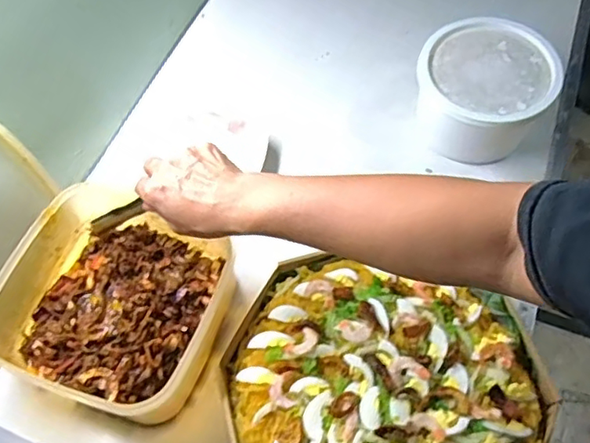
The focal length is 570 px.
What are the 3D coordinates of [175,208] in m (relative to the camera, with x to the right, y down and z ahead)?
(-0.101, -0.010, 0.477)

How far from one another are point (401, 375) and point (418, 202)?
0.738 ft

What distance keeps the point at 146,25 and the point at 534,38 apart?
20.40 inches

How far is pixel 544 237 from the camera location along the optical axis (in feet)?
1.085

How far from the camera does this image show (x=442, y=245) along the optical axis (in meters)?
0.381

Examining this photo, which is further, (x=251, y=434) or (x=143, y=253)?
(x=143, y=253)

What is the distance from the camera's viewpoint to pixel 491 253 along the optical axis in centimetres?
37.0

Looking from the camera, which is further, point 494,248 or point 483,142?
point 483,142

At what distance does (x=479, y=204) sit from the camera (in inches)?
14.47

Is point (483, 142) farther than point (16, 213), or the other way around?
point (483, 142)

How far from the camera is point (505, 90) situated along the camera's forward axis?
26.53 inches

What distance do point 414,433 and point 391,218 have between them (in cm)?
23.2

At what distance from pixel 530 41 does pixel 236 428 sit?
22.34 inches

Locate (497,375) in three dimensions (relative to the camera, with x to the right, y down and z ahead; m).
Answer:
(0.193, 0.147, 0.545)

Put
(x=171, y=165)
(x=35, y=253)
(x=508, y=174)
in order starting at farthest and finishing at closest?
(x=508, y=174) → (x=35, y=253) → (x=171, y=165)

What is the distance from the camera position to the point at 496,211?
1.181ft

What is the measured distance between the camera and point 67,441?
56.7 cm

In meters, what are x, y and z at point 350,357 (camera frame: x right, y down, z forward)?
(0.054, 0.132, 0.554)

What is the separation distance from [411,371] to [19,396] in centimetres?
40.3

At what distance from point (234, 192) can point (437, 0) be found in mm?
1335

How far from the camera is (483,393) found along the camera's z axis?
53.7 cm

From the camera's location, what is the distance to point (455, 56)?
700 mm

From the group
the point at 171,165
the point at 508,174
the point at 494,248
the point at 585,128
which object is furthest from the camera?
the point at 585,128
